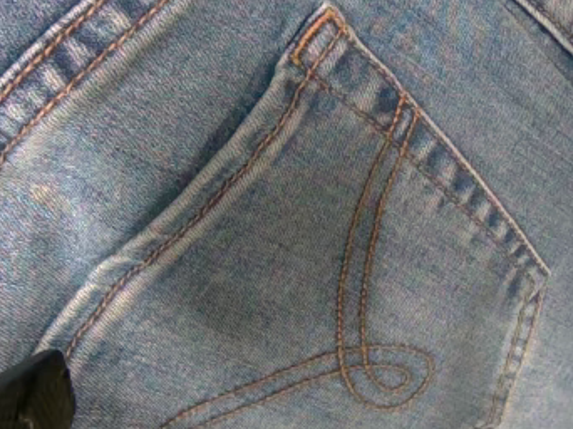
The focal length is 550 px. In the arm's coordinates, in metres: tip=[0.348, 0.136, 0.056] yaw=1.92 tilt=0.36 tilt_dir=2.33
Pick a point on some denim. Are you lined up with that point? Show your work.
Denim: pixel (255, 144)
Going straight down, the gripper lands at: (275, 262)
Gap right in the picture ≈ -0.005 m
Gap up in the picture ≈ 0.031 m
Picture right, in the arm's axes = (cos(yaw), sin(yaw)) = (cos(1.92), sin(1.92)) = (-0.342, 0.940)
Picture up, in the arm's axes = (-sin(yaw), cos(yaw)) = (-0.940, -0.342)
Move = gap right × picture right + gap up × picture up = -0.005 × (-0.342, 0.940) + 0.031 × (-0.940, -0.342) = (-0.027, -0.015) m
New position = tip + move = (0.348, 0.136) + (-0.027, -0.015) = (0.321, 0.121) m
Length of the move = √((-0.027)² + (-0.015)²) = 0.031 m
Lined up (within 0.02 m)? 0.031 ≥ 0.02, so no
